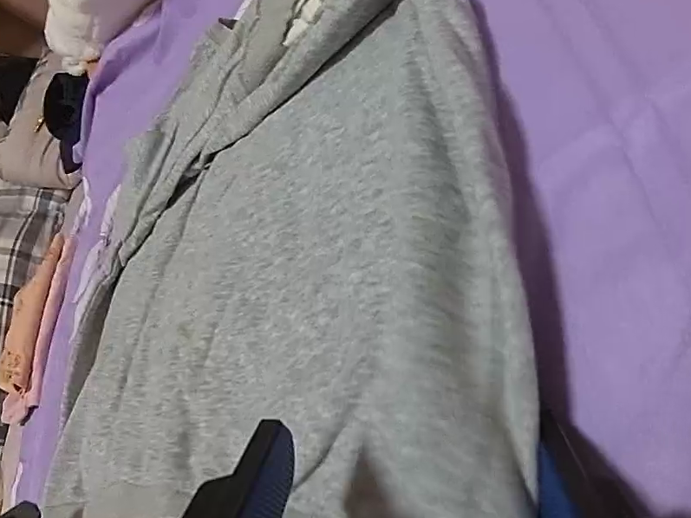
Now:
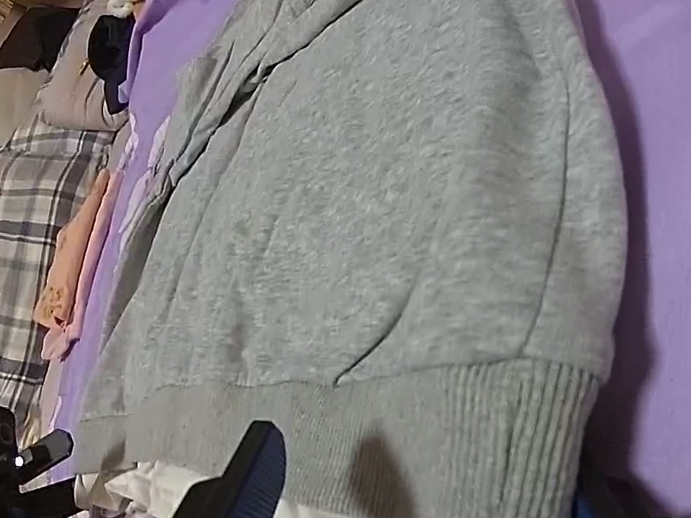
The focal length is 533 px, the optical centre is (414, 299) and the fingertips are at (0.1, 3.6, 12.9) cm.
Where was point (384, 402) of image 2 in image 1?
out of view
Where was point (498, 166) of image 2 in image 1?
[417, 305]
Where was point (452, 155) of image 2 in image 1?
[379, 285]
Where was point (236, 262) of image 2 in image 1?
[179, 368]
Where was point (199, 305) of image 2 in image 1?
[148, 403]
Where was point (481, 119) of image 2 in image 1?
[408, 250]
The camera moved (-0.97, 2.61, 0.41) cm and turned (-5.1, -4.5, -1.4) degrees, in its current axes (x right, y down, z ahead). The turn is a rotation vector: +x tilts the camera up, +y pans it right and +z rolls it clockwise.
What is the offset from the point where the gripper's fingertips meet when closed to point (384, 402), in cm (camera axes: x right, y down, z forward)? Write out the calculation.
In image 1: out of view, so can't triangulate
Depth ~ 13.9 cm
Right of the camera = (x - centre x) * depth / focal length = (384 - 414) * 13.9 / 533 = -0.8 cm
Down from the camera = (y - centre y) * depth / focal length = (402 - 299) * 13.9 / 533 = 2.7 cm
Offset = (right, down, depth) - fingertips = (-0.8, 2.7, 13.9) - (0.1, 3.6, 12.9) = (-0.9, -0.9, 1.0) cm
If I closed now, would that point be between the fingertips? maybe
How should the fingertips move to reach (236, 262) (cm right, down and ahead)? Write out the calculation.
In image 1: (179, 368)
Lens distortion: too large to triangulate
Depth ~ 24.6 cm
Right of the camera ~ -8.6 cm
Down from the camera ~ -1.8 cm
Offset = (right, down, depth) - fingertips = (-8.6, -1.8, 24.6) - (0.1, 3.6, 12.9) = (-8.7, -5.4, 11.7) cm
If I closed now, would that point be between the fingertips? no
